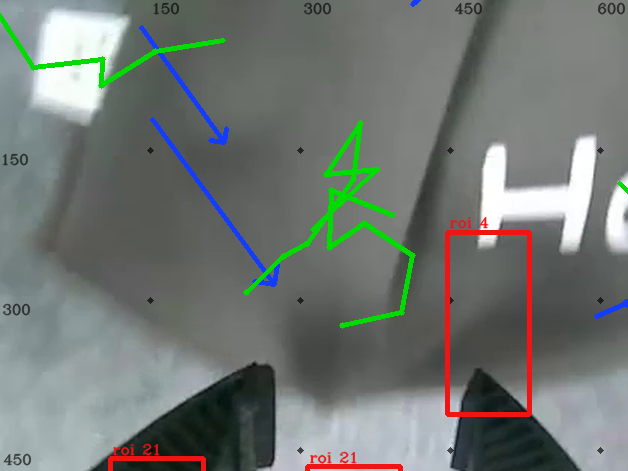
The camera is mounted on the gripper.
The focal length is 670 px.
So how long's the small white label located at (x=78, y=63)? close to 2.4 centimeters
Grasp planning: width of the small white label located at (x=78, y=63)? I'd estimate 1.6 centimeters.
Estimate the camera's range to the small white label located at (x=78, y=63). Looks like 14.2 centimeters.
